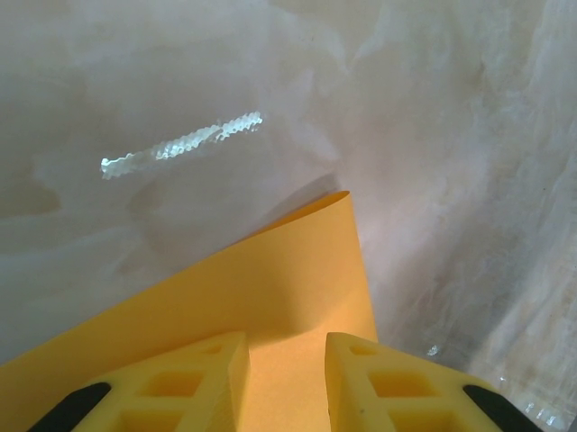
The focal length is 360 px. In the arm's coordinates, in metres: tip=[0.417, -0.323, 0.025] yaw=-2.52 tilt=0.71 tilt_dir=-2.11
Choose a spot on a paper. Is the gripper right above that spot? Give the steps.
Paper: at (270, 279)
Spot straight below the gripper: (274, 340)
Gap right in the picture: about -0.002 m
Gap up in the picture: about 0.018 m
Picture right, in the arm's axes = (cos(yaw), sin(yaw)) = (cos(-2.52), sin(-2.52)) = (-0.813, -0.582)
Picture up, in the arm's axes = (-sin(yaw), cos(yaw)) = (0.582, -0.813)
Move = gap right * picture right + gap up * picture up = -0.002 * (-0.813, -0.582) + 0.018 * (0.582, -0.813) = (0.012, -0.013) m
New position = tip + move = (0.417, -0.323) + (0.012, -0.013) = (0.429, -0.336) m
Length of the move = sqrt(0.012^2 + (-0.013)^2) = 0.018 m
Lined up (within 0.02 m)? 0.018 < 0.02, so yes
